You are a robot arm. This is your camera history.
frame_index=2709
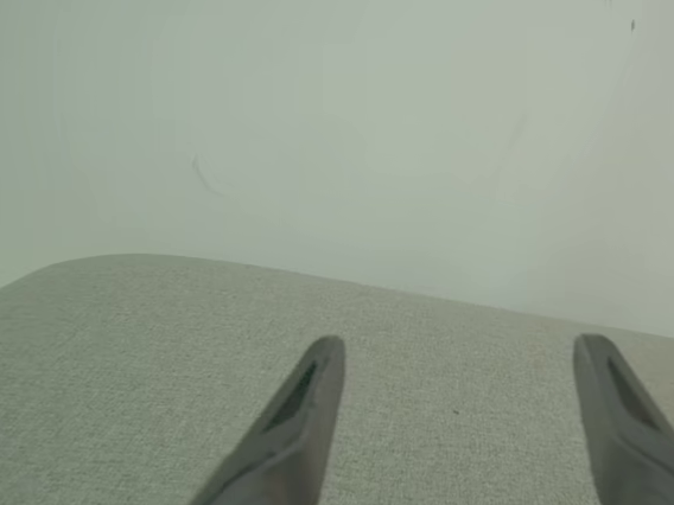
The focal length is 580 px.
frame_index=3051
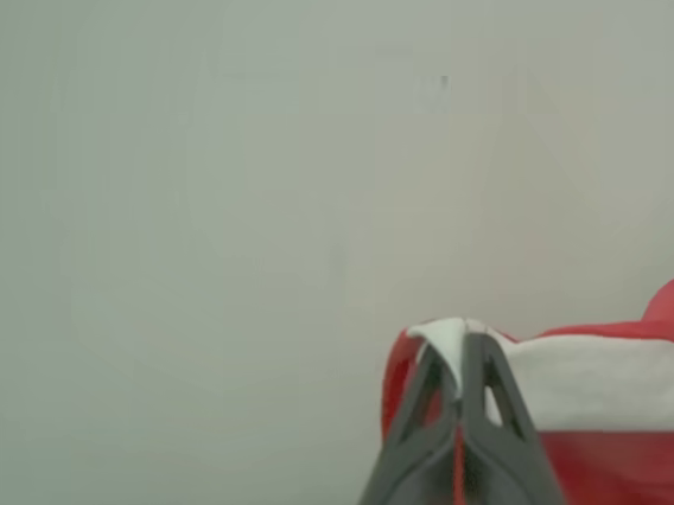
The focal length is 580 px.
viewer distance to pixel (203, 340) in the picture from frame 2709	0.348 m.
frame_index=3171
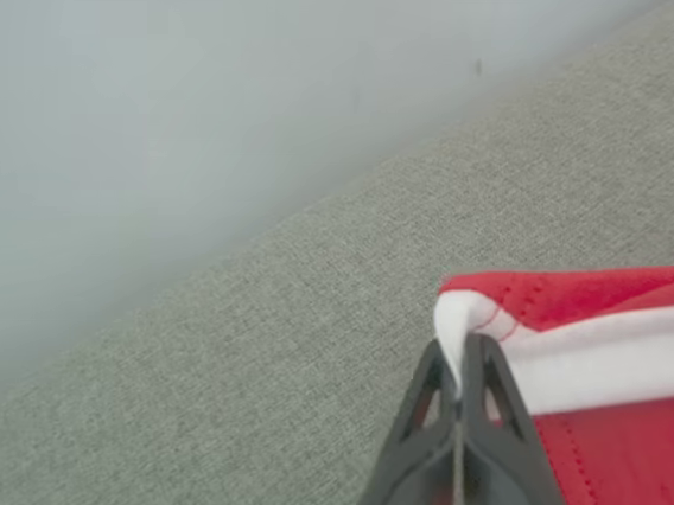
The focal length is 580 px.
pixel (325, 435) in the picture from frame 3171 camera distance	0.129 m.
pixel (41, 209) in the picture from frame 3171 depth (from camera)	0.289 m.
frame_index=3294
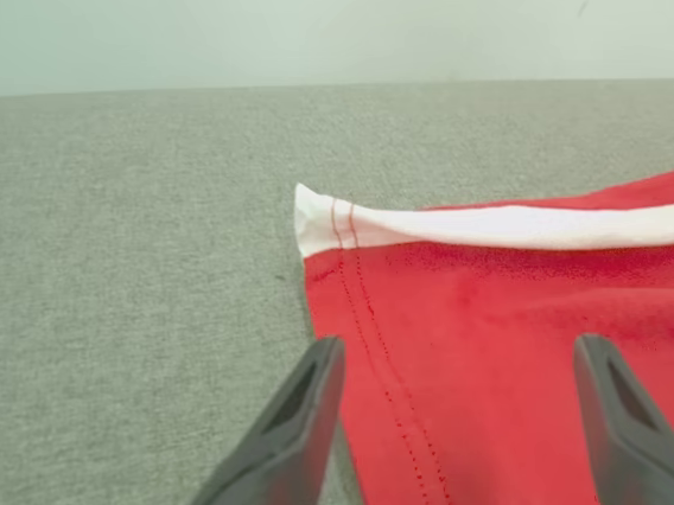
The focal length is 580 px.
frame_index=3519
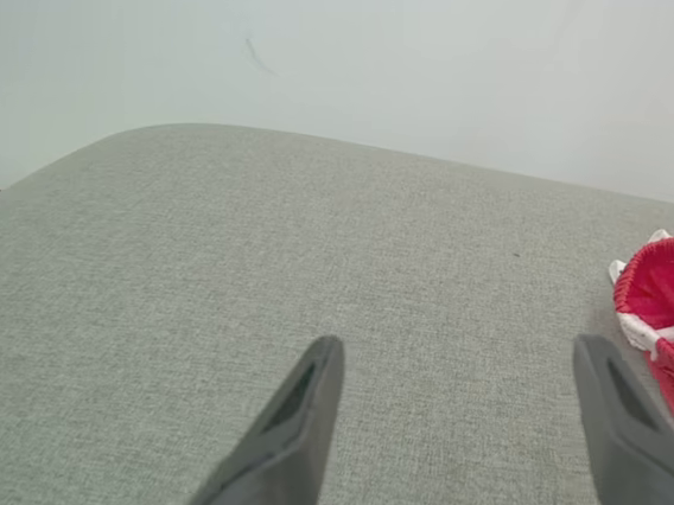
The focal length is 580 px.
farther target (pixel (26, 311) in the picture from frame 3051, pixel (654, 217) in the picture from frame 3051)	Pixel (654, 217) in the picture from frame 3051.
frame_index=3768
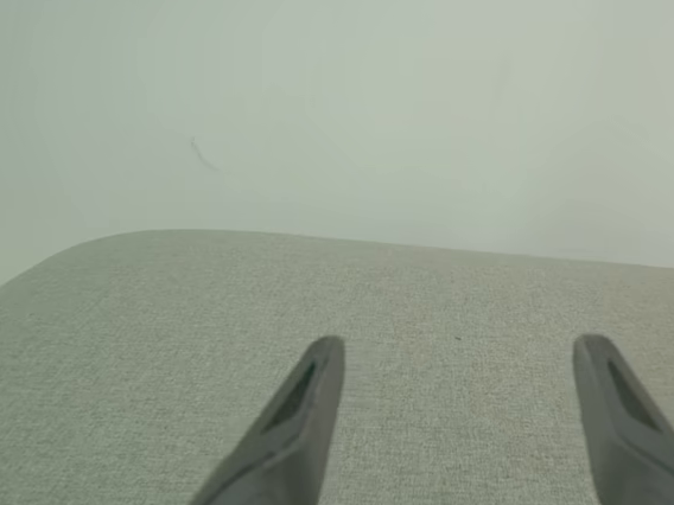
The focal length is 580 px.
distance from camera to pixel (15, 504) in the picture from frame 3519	0.185 m.
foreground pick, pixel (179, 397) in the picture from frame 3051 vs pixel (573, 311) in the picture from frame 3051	Pixel (179, 397) in the picture from frame 3051.
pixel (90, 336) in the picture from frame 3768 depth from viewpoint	0.341 m.
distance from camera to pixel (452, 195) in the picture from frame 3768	0.605 m.
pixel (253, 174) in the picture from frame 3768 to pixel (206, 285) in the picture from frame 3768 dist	0.266 m.
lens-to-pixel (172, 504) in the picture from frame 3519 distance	0.181 m.
